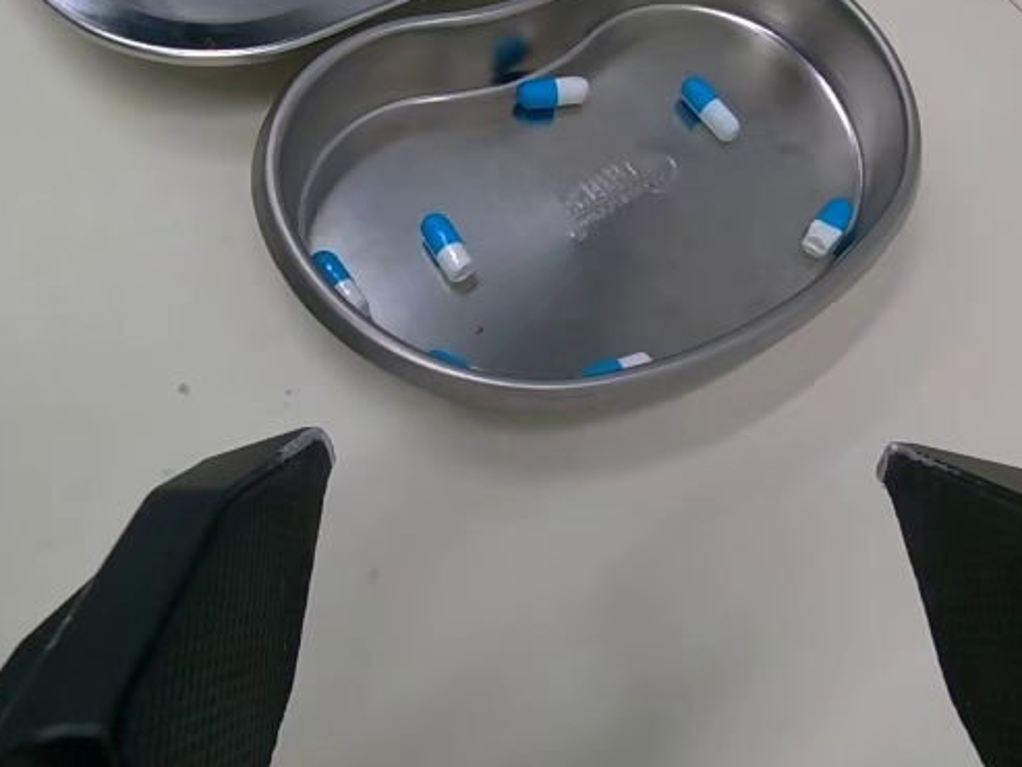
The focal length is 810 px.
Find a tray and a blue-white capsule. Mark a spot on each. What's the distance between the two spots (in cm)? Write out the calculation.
Tray: pixel (625, 235), depth ≈ 21.4 cm
Blue-white capsule: pixel (703, 100), depth ≈ 23.1 cm
Gap across the image ≈ 4.9 cm
Depth gap = 23.1 - 21.4 = 1.7 cm
Total distance = sqrt(gap across the image^2 + depth gap^2) = sqrt(4.9^2 + 1.7^2) = 5.2 cm
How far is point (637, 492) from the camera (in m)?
0.183
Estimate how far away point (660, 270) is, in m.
0.211
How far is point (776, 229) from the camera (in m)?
0.221
